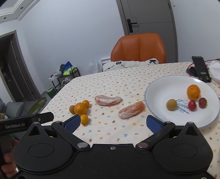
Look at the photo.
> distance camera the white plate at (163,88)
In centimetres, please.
It's 28.1 cm away.
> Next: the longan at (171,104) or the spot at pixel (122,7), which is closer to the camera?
The longan at (171,104) is nearer.
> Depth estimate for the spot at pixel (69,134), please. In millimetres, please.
I'd say 65 mm.
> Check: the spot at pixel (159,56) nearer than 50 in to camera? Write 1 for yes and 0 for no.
1
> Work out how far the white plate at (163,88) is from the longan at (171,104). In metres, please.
About 0.080 m.
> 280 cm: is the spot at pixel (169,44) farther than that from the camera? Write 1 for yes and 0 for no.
0
